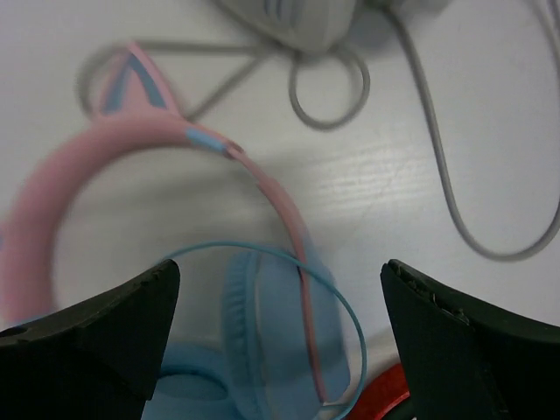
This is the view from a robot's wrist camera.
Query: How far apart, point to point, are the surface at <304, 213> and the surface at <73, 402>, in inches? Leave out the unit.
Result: 6.1
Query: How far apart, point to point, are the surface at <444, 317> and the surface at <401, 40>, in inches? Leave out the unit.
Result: 6.9
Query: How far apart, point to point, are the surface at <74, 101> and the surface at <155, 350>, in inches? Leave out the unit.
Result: 6.6
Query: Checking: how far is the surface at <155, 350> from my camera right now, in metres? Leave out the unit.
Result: 0.117
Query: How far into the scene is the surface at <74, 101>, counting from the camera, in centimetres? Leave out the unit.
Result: 20.5
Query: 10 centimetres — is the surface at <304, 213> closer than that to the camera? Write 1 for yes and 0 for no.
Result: 0
